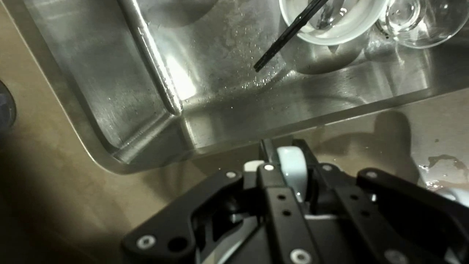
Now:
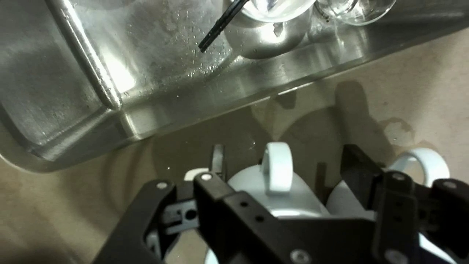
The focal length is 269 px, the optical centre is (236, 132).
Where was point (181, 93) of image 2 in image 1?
[235, 103]
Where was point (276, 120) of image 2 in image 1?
[321, 147]
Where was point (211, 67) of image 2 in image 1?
[265, 80]
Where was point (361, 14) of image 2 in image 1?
[425, 32]
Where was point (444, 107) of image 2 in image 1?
out of view
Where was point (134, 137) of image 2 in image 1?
[195, 150]
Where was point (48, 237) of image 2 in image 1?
[121, 225]
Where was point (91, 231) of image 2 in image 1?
hidden
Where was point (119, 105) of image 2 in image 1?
[180, 110]
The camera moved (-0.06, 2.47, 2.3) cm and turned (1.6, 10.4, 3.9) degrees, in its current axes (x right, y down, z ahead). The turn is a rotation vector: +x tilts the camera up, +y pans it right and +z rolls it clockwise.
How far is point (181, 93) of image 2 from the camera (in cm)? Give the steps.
Match in image 1: (235, 103)
Lens distortion: small
Corrected for the turn = (235, 103) rotated by (-1.6, -10.4, -3.9) degrees = (184, 112)
Parallax in y = 112 - 93 = 19 px
Pixels from centre = 112 - 132 = -20 px
Depth = (focal length * move down - pixels from centre * move ahead) / parallax = (269 * 2.47 - (-20) * 2.3) / 19 = (664.43 - (-46)) / 19 = 710.43 / 19 = 37.4 cm
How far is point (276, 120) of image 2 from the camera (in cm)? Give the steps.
Match in image 1: (321, 147)
Lens distortion: small
Corrected for the turn = (321, 147) rotated by (-1.6, -10.4, -3.9) degrees = (271, 150)
Parallax in y = 150 - 120 = 30 px
Pixels from centre = 150 - 132 = 18 px
Depth = (focal length * move down - pixels from centre * move ahead) / parallax = (269 * 2.47 - 18 * 2.3) / 30 = (664.43 - 41.4) / 30 = 623.03 / 30 = 20.8 cm
